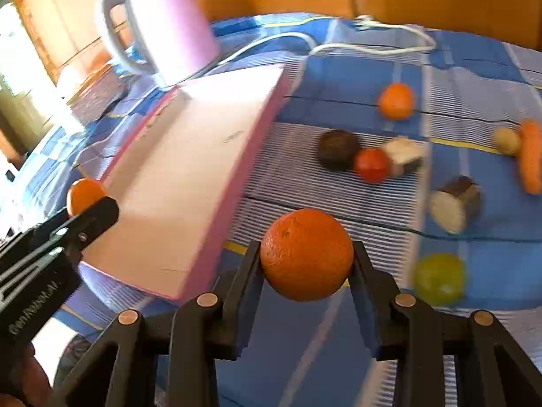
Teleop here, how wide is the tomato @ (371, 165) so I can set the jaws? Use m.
0.030 m

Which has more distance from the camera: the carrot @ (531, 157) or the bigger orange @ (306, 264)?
the carrot

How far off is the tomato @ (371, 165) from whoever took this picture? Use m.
0.204 m

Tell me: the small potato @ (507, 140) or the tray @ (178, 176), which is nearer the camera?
the small potato

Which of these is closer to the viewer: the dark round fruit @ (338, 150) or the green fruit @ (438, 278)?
the green fruit

